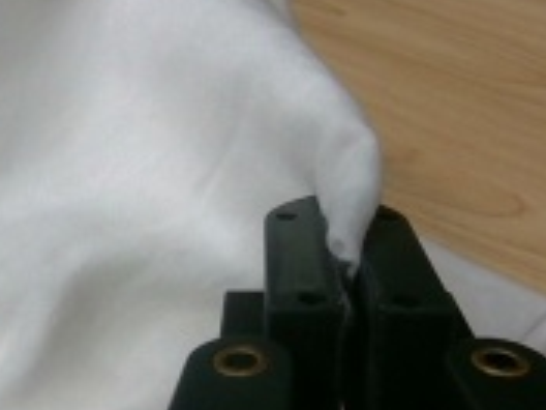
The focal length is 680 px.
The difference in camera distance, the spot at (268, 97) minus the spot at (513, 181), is -8.6 centimeters.
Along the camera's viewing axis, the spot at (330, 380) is 8.0 centimeters out.
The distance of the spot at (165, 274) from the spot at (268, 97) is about 5.5 centimeters.
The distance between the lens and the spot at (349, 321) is 8.8 centimeters.
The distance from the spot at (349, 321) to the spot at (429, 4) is 24.8 centimeters.
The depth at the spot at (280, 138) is 14.5 centimeters.
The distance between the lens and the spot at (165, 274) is 17.2 centimeters.
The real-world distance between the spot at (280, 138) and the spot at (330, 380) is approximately 7.4 centimeters.
